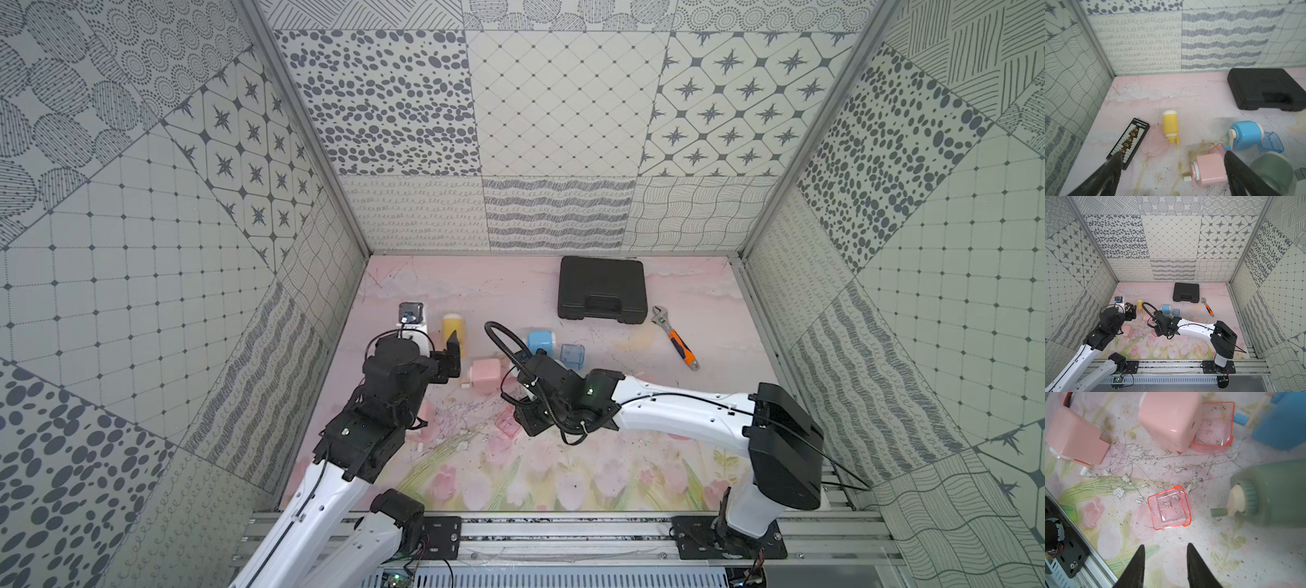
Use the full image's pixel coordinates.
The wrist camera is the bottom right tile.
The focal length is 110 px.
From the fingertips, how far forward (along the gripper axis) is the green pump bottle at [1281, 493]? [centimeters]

1.1 centimeters

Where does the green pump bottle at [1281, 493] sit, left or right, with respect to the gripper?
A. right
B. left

A

